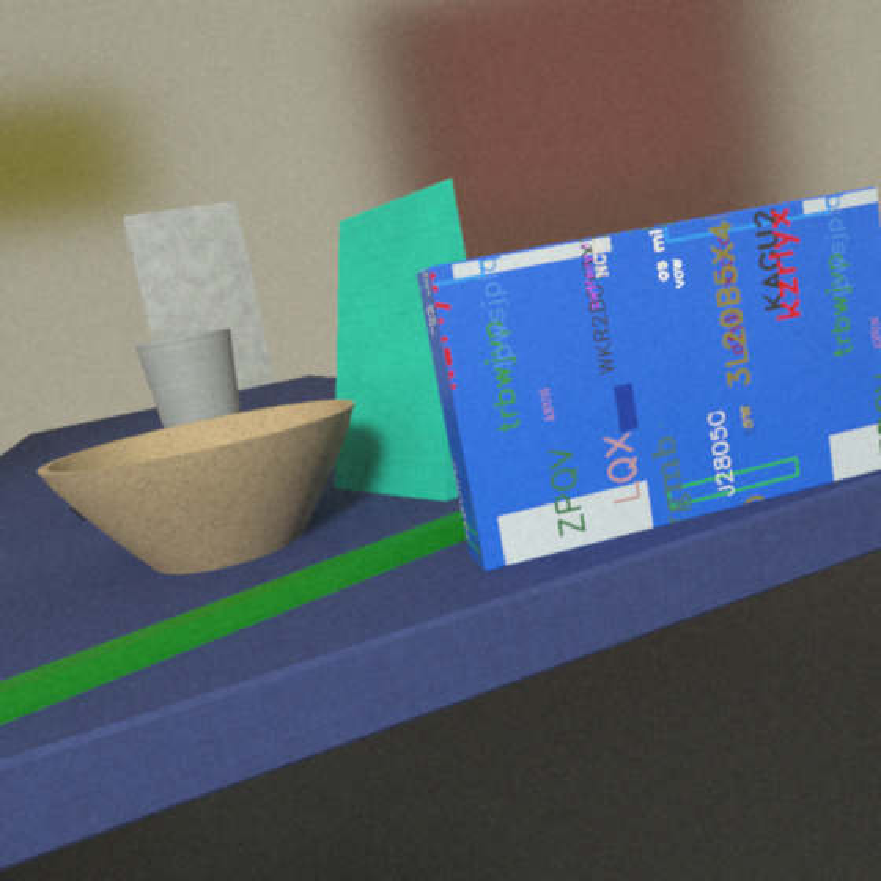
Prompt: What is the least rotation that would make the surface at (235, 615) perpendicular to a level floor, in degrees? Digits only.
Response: 1

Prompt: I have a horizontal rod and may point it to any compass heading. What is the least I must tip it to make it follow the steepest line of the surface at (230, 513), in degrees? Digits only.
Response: 56

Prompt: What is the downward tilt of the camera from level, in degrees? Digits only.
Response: 9

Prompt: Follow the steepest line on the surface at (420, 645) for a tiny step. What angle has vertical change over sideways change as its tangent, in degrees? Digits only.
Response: 90

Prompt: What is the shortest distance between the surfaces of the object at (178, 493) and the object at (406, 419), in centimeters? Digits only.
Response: 3.3

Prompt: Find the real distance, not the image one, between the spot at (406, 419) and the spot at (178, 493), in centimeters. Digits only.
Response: 14.2

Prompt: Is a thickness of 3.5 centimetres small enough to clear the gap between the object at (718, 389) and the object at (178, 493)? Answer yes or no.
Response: Yes.

